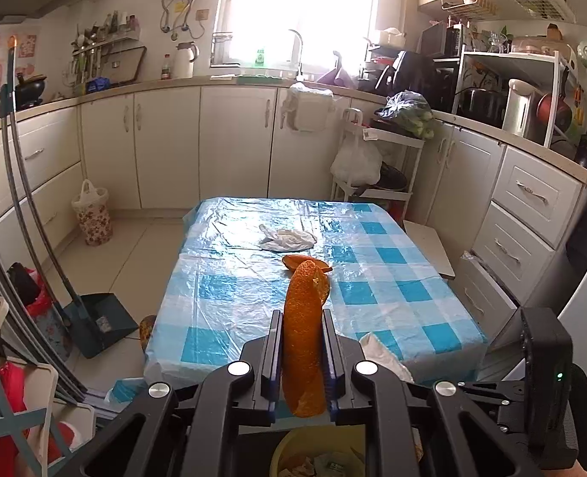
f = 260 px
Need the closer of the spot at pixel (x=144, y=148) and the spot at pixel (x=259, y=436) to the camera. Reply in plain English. The spot at pixel (x=259, y=436) is in front.
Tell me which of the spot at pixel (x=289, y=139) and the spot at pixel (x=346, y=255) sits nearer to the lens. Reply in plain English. The spot at pixel (x=346, y=255).
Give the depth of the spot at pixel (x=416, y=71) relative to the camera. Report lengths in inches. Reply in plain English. The depth is 44.0 inches.
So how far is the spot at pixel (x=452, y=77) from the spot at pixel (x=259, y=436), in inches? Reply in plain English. Somewhere around 70.3 inches.
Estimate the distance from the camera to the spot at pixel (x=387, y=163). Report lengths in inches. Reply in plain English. Maybe 52.7 inches.
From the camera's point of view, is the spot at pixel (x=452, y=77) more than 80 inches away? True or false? False.
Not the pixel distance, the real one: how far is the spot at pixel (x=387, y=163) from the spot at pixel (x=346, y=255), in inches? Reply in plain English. About 40.5 inches apart.
